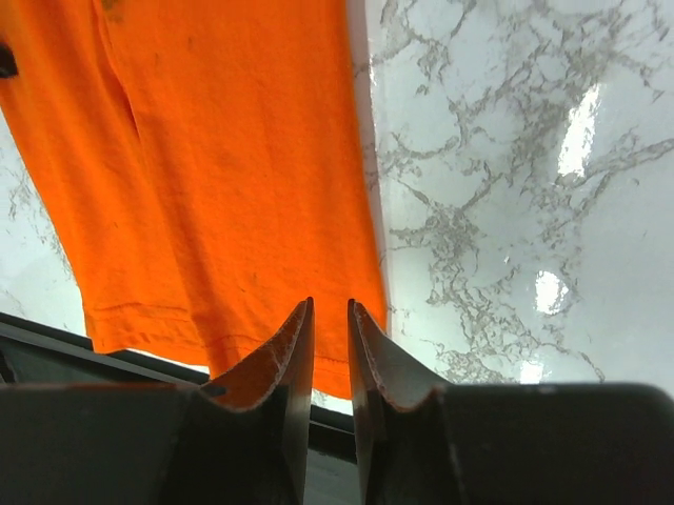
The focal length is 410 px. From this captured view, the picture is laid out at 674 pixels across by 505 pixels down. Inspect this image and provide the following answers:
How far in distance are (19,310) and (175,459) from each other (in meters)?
0.39

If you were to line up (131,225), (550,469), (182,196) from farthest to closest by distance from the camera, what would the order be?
(131,225)
(182,196)
(550,469)

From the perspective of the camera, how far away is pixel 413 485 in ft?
0.14

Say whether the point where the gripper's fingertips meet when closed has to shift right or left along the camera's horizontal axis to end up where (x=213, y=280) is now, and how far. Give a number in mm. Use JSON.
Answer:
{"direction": "left", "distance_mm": 63}

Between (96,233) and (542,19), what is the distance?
0.24m

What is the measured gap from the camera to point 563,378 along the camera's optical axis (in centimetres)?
16.7

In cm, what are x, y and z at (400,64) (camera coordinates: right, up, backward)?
(2.3, 6.5, -14.2)

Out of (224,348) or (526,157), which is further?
(224,348)

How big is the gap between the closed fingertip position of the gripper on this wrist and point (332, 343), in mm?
57

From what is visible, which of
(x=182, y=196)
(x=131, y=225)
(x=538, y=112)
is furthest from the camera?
(x=131, y=225)

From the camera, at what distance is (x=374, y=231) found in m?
0.17

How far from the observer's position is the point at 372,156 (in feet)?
0.52

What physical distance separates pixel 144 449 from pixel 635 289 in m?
0.16

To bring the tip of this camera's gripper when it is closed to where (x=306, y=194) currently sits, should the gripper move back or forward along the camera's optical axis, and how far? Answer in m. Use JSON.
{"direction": "forward", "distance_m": 0.025}

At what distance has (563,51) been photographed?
122 mm

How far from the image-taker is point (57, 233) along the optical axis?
0.840 feet

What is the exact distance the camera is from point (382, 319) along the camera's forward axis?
0.19 meters

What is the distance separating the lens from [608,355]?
0.511ft

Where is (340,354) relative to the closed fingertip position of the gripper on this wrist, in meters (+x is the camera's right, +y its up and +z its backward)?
(0.005, -0.028, -0.052)

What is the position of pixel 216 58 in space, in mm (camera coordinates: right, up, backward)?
(-47, 77, -162)

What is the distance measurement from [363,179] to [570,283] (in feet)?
0.28

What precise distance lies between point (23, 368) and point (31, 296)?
10.3cm

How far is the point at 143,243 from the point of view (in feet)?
0.75

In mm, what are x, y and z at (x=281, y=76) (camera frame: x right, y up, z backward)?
(-20, 67, -155)

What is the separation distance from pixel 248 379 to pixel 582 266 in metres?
0.13

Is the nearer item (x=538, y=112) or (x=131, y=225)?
(x=538, y=112)

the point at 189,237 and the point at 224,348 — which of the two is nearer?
the point at 189,237
